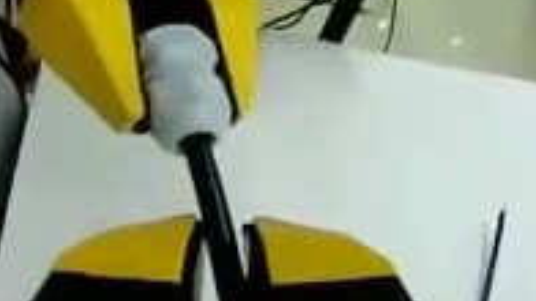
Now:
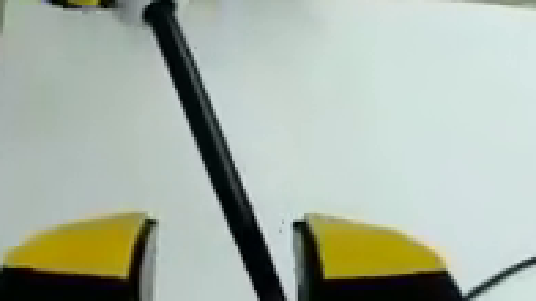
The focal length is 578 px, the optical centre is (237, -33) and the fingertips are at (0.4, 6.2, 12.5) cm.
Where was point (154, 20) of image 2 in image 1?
[189, 150]
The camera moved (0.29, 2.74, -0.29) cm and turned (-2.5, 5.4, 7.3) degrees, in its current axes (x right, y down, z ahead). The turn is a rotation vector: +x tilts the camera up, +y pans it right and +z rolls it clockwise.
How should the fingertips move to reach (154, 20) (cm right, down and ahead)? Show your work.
In image 1: (189, 150)
Lens distortion: small
Corrected for the turn = (189, 150) rotated by (2.5, -5.4, -7.3) degrees = (157, 132)
Shift in y = 132 - 20 = 112 px
Pixels from centre = 132 - (-33) = 165 px
Depth = (focal length · move down - pixels from centre · move ahead) / shift = (578 · 2.74 - 165 · (-0.29)) / 112 = (1583.72 - (-47.85)) / 112 = 1631.57 / 112 = 14.6 cm
Right of the camera = (x - centre x) · depth / focal length = (154 - 237) · 14.6 / 578 = -2.1 cm
Down from the camera = (y - centre y) · depth / focal length = (20 - (-33)) · 14.6 / 578 = 1.3 cm
Offset = (right, down, depth) - fingertips = (-2.1, 1.3, 14.6) - (0.4, 6.2, 12.5) = (-2.5, -4.9, 2.1) cm
Between the fingers? no
